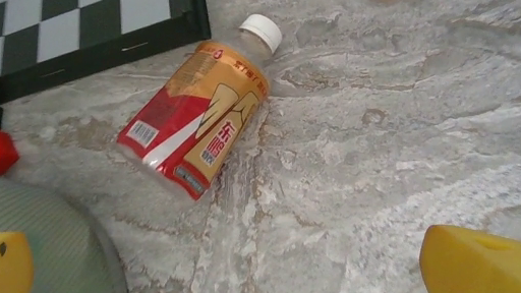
### how much further forward from the gripper tips to the orange-labelled bottle at [200, 113]
Tell me briefly.
Approximately 14.1 cm.

### How far left or right should I steer the arm to line up with the orange-labelled bottle at [200, 113]? Tell me briefly.
Should be 1.3 cm left.

